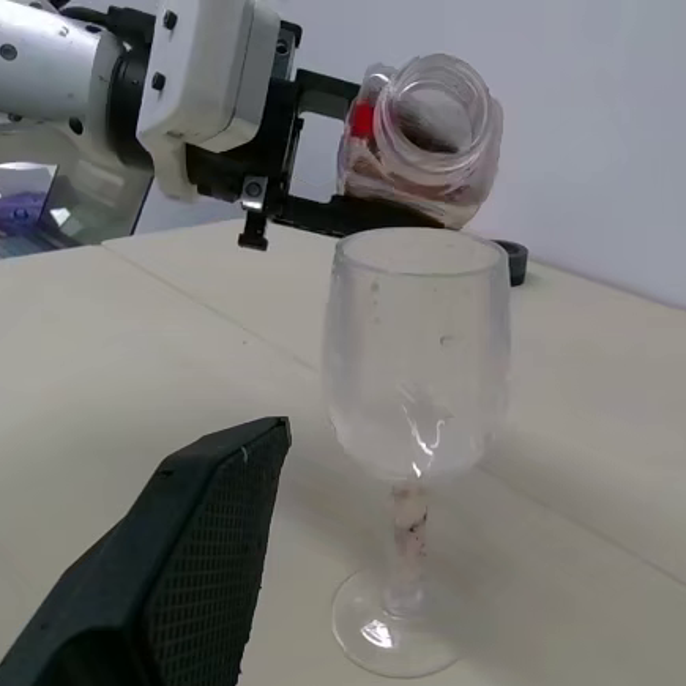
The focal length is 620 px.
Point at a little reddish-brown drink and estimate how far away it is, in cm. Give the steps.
Position in the image: (409, 180)
Edge pixels: (351, 110), (499, 158)
Apparent size = sqrt((499 - 351)^2 + (158 - 110)^2) = 156 px
Actual size: about 5.4 cm
Distance from the camera = focal length * actual size / apparent size = 620 * 5.4 / 156 = 21.5 cm
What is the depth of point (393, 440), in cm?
19.8
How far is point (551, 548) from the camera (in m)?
0.320
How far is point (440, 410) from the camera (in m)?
0.195
